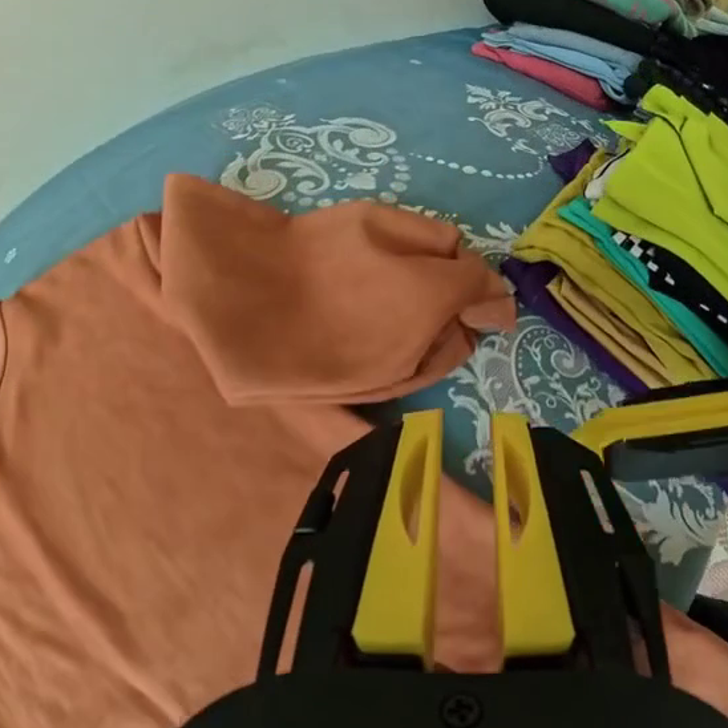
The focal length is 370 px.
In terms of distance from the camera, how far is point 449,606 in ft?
0.79

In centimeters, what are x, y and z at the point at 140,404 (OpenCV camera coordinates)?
(-21.0, 2.9, 32.3)

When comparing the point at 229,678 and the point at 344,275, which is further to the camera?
the point at 344,275

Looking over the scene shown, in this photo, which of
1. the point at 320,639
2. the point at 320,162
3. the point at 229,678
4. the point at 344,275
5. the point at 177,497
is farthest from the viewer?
the point at 320,162

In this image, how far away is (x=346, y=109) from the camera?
56.8 centimetres

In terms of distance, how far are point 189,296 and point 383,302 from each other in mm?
162

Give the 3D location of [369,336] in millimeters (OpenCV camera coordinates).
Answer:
(4, -22, 304)

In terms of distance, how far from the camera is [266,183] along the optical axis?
1.522ft

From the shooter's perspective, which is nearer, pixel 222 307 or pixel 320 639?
pixel 320 639

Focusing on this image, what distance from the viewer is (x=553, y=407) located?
0.32 metres

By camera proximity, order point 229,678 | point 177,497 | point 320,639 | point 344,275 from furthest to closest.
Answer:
point 344,275 > point 177,497 > point 229,678 > point 320,639

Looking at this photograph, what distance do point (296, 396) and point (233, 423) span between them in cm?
7.3

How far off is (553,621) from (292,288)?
0.33 m

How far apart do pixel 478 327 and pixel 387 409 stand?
4.48 inches

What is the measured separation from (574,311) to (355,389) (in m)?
0.25

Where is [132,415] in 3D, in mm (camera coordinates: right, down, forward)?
(-217, 37, 318)

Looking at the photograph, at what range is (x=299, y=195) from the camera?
17.76 inches

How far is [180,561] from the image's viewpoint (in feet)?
0.85

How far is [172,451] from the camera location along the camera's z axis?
0.30 meters

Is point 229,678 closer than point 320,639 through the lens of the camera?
No

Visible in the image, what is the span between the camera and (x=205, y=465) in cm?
29.6

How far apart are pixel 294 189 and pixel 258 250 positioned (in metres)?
0.15

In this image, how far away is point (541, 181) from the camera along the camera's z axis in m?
0.50
